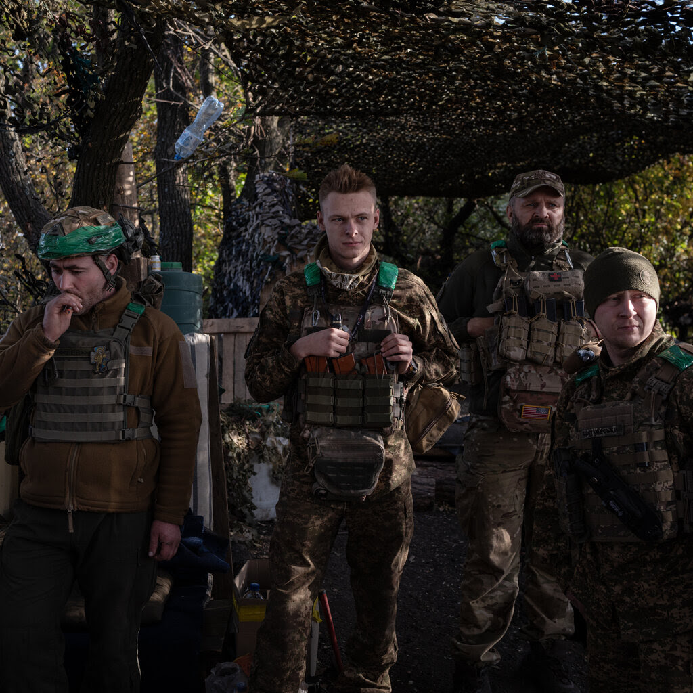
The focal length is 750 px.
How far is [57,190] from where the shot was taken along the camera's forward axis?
7207 millimetres

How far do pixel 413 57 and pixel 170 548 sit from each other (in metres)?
4.23

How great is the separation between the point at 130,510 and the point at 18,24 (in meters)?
3.08

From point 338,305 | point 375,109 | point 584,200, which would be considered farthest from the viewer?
point 584,200

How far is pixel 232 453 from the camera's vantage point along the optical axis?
684cm

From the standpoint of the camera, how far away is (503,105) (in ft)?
23.5

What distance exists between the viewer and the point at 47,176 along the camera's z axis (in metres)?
9.38

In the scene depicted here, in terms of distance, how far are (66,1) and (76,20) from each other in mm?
267

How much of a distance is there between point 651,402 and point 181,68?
30.0 ft

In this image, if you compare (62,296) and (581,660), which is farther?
(581,660)

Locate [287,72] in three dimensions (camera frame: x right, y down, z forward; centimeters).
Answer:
(-42, -196, 536)

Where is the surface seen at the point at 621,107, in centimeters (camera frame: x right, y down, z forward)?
(226, -196, 614)

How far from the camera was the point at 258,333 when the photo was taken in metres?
3.50

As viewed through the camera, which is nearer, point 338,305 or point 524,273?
point 338,305

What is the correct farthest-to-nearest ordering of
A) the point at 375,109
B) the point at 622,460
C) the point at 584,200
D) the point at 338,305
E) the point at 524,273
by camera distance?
the point at 584,200, the point at 375,109, the point at 524,273, the point at 338,305, the point at 622,460

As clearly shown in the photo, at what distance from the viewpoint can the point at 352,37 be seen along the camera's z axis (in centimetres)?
510

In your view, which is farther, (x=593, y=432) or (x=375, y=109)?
(x=375, y=109)

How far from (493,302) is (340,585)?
2.68 metres

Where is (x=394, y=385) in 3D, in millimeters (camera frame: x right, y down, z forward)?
(215, 173, 3316)

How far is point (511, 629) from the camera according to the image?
16.1ft

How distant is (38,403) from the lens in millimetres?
3078

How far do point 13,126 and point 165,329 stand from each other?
262 cm

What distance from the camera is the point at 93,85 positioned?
4.77 m
